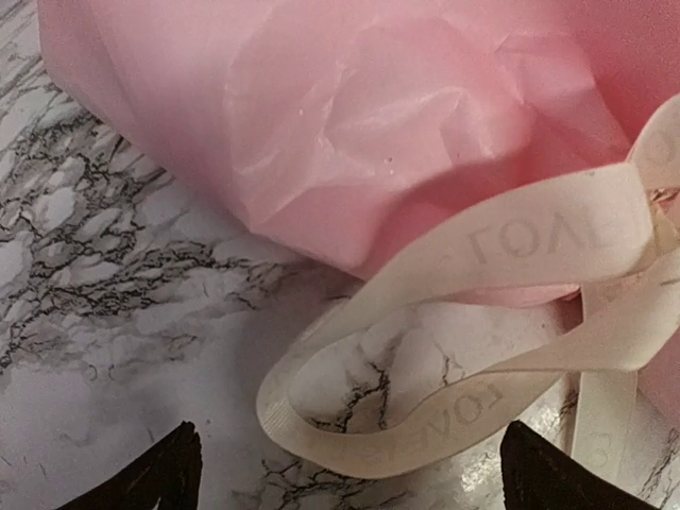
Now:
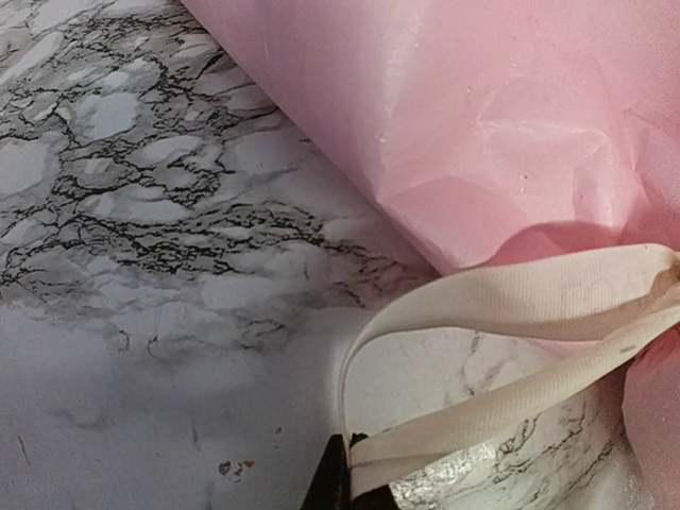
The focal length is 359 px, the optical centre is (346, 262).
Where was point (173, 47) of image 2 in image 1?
[91, 140]
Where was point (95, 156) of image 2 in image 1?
[53, 242]
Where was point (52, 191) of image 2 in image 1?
[30, 276]
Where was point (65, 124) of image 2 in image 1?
[29, 223]
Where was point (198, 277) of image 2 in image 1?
[132, 314]
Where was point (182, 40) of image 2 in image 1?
[96, 132]
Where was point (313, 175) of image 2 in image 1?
[201, 212]
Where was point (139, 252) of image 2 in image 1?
[92, 305]
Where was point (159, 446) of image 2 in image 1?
[129, 448]
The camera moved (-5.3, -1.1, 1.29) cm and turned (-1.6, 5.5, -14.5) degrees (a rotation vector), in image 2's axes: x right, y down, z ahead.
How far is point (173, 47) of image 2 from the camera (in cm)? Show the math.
Match in image 1: (91, 140)
Lens distortion: too large to triangulate
Estimated depth ≈ 11.8 cm
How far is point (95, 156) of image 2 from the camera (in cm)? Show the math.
Match in image 1: (53, 242)
Lens distortion: too large to triangulate
Estimated depth ≈ 10.3 cm
